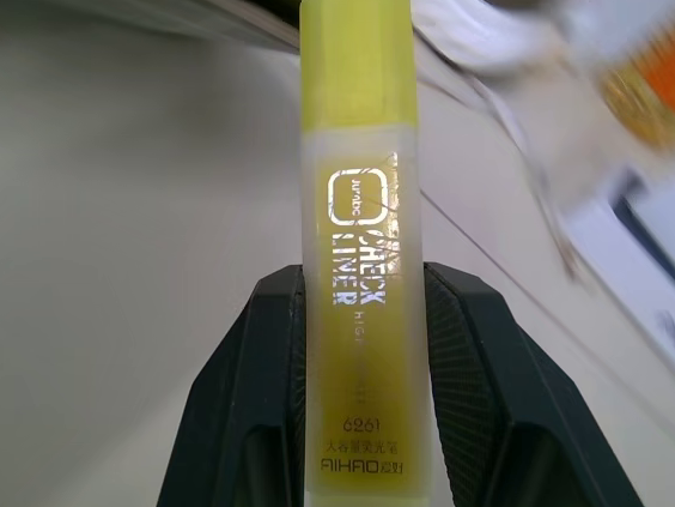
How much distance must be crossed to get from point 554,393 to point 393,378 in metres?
0.029

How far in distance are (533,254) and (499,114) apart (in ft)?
0.352

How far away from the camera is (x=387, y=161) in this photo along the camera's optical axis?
0.301 ft

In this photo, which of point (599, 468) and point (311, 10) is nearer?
point (599, 468)

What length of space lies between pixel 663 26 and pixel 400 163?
0.436 metres

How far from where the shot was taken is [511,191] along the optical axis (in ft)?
0.925

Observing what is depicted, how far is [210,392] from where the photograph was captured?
0.064m

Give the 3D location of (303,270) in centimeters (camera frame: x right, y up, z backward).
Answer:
(-0.7, -0.3, -9.3)

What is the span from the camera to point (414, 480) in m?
0.086

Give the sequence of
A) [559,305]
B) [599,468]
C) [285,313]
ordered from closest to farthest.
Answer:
[599,468], [285,313], [559,305]

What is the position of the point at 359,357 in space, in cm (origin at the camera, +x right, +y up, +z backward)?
(0.4, -1.9, -8.6)

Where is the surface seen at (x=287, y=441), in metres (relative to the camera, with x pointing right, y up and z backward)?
(-0.006, -0.024, -0.060)

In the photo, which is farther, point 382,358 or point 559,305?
point 559,305

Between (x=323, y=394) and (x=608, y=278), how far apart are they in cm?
25.1

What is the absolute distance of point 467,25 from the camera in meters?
0.293

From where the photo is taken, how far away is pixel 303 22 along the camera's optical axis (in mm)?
99

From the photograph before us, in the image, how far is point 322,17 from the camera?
9.6 centimetres

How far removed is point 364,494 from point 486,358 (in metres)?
0.039

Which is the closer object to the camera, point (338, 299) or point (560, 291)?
point (338, 299)

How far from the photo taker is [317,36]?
0.096 meters

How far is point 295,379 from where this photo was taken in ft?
0.218

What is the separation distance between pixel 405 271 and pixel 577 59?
444 millimetres

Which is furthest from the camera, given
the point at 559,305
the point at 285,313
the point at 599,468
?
the point at 559,305
